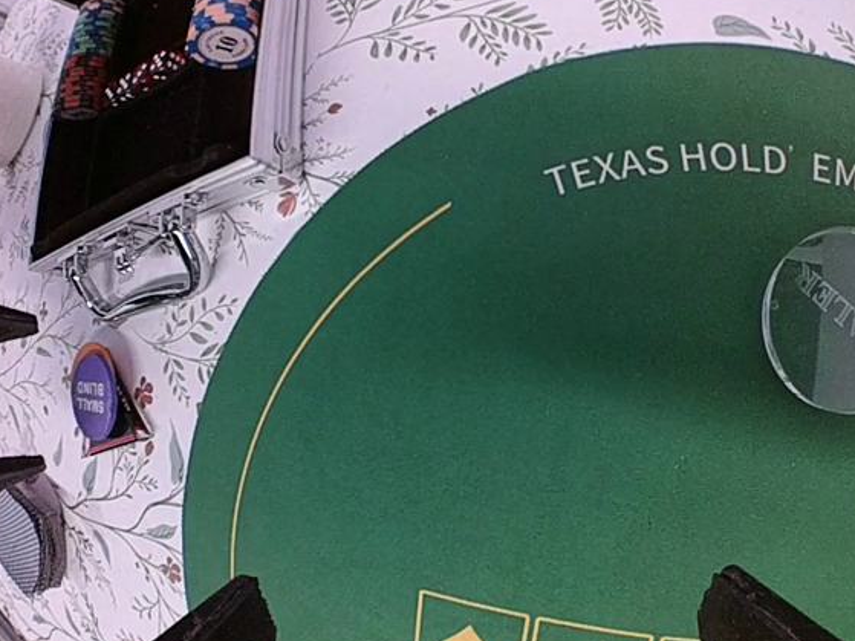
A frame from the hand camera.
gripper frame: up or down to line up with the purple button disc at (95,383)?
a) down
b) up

a

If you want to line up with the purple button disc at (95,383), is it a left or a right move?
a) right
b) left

b

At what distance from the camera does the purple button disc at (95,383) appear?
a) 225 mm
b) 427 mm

a

